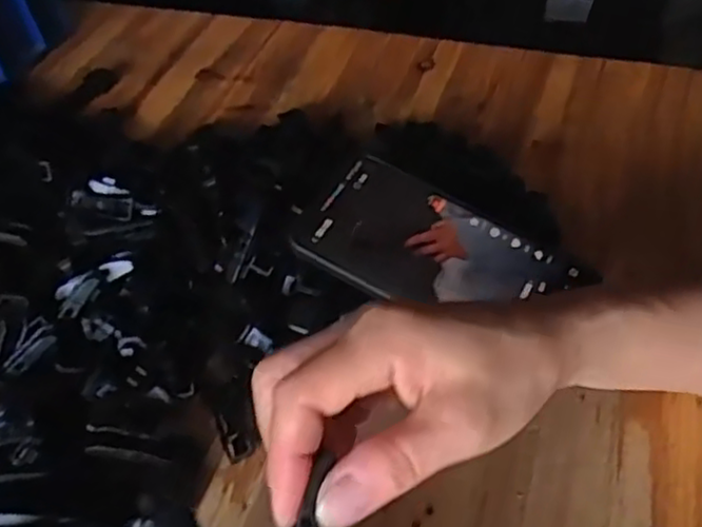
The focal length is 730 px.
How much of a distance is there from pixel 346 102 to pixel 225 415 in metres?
0.273

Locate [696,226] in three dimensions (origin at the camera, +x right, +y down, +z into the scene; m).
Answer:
(0.211, -0.023, 0.419)

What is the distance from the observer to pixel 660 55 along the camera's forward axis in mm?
1271

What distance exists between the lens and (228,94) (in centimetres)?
58.9

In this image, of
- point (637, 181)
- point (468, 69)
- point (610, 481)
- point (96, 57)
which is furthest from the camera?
point (96, 57)

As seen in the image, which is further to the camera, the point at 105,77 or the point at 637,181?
the point at 105,77

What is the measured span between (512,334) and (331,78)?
369 millimetres

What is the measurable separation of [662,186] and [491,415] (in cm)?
27.5

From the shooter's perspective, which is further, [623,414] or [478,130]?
[478,130]

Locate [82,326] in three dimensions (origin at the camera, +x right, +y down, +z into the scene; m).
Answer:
(-0.135, 0.032, 0.393)

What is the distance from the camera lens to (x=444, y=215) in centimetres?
41.3

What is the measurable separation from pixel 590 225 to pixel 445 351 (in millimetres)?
219

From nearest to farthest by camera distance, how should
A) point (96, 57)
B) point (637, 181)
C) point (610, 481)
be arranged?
point (610, 481), point (637, 181), point (96, 57)

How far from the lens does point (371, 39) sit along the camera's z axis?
1.985ft

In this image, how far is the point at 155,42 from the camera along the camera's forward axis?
63.8 centimetres

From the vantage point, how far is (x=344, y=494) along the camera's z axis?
24.4 cm

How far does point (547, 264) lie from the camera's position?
40.0cm

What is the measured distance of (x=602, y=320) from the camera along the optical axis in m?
0.273

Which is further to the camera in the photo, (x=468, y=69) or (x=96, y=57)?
(x=96, y=57)

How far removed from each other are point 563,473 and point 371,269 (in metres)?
0.144

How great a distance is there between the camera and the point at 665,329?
0.931 feet

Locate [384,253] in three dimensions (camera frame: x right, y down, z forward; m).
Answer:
(0.020, -0.006, 0.398)

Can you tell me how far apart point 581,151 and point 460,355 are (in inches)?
11.28
